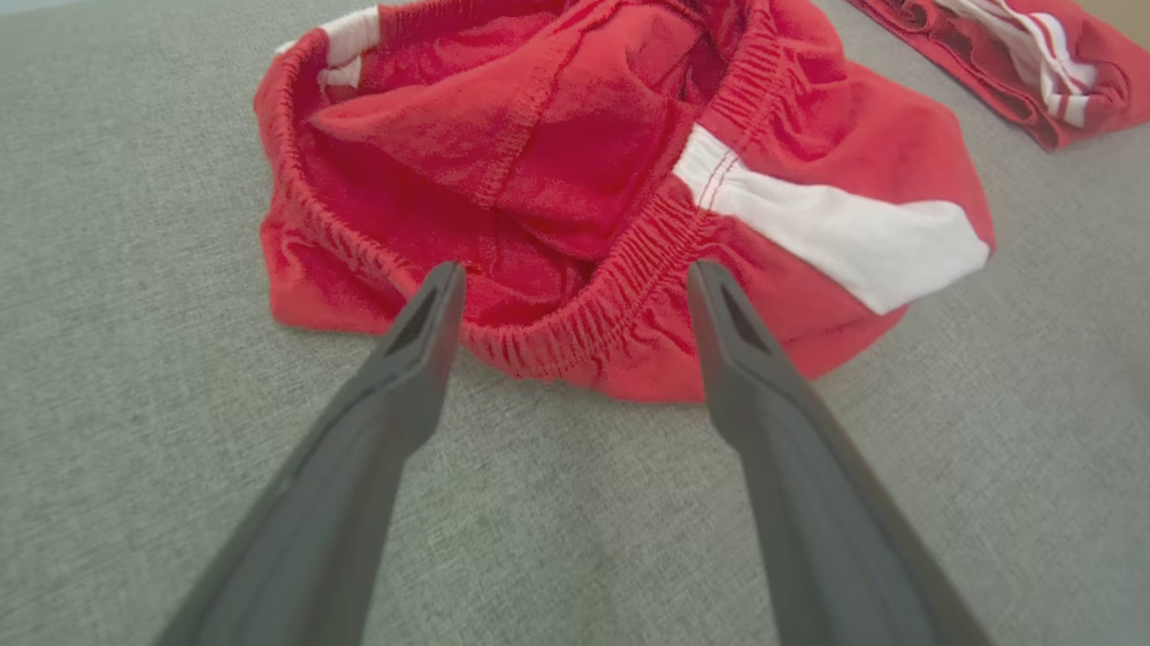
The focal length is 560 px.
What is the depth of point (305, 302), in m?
0.15
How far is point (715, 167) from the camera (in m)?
0.15
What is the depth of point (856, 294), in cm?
14.8
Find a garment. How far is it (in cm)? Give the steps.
Position in the image: (596, 121)
Endpoints: (275, 189), (969, 158)
Size in pixels = sqrt((969 - 275)^2 + (189 - 158)^2) = 695 px
Physical size ≈ 19.2 cm
Distance from the camera = focal length * physical size / size in pixels = 560 * 19.2 / 695 = 15.5 cm
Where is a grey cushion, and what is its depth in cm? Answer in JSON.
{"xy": [79, 393], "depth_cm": 13.5}
